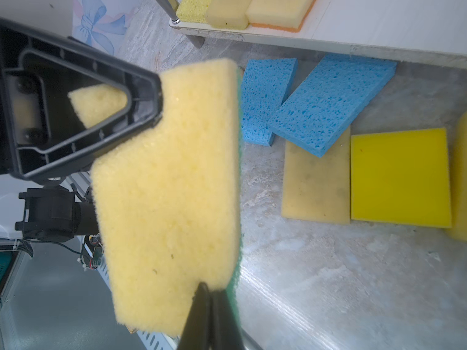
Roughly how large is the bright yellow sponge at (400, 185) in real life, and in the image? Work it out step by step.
True size ≈ 8.3 cm
Edges: (400, 131), (401, 223)
Size in pixels = sqrt((401 - 400)^2 + (223 - 131)^2) = 92 px
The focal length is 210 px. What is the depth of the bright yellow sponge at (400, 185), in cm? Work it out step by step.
Distance from the camera = focal length * true size / size in pixels = 210 * 8.3 / 92 = 18.9 cm
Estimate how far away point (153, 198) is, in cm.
9.2
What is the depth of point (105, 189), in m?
0.098
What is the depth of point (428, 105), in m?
0.214
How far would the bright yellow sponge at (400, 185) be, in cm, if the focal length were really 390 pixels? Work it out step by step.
Distance from the camera = focal length * true size / size in pixels = 390 * 8.3 / 92 = 35.2 cm
